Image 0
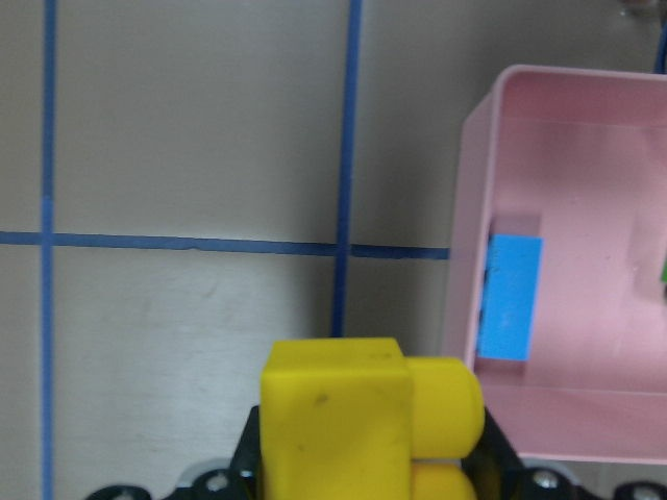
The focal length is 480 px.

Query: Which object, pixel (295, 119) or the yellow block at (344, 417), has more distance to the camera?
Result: pixel (295, 119)
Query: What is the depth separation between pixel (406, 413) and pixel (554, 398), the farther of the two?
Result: 27.8 cm
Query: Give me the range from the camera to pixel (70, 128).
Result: 38.8 cm
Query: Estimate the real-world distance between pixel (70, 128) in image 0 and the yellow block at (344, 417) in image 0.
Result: 37.6 cm
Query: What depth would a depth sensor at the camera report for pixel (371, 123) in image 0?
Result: 39.1 cm
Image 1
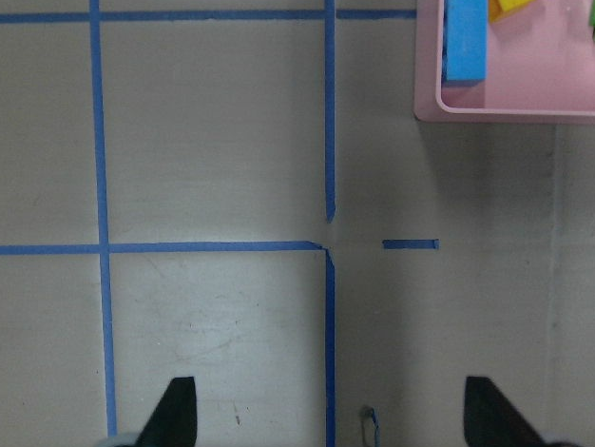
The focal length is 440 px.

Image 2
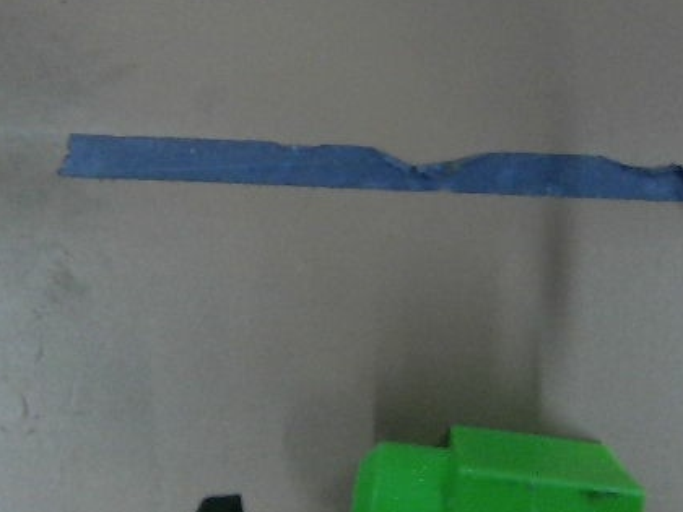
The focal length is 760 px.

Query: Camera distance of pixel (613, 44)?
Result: 17.3 cm
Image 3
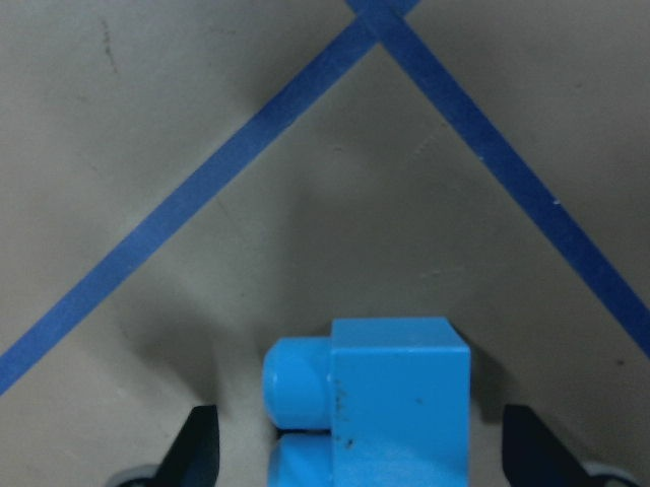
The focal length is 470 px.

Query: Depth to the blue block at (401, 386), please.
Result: 12.5 cm
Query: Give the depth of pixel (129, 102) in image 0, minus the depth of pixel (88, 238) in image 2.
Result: 20.1 cm
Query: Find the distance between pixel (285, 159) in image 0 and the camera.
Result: 39.3 cm
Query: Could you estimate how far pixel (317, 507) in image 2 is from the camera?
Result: 18.6 cm
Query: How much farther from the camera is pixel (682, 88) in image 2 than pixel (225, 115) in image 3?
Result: 2.3 cm
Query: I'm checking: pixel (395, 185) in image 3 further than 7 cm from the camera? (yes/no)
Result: yes
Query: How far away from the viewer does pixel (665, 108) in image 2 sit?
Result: 17.3 cm
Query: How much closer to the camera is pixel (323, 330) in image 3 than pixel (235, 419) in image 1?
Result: 32.9 cm
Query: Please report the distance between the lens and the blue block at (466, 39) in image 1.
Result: 42.1 cm
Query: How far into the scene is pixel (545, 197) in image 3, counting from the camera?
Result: 15.0 cm
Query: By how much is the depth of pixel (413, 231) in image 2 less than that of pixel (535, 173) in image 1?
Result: 28.7 cm
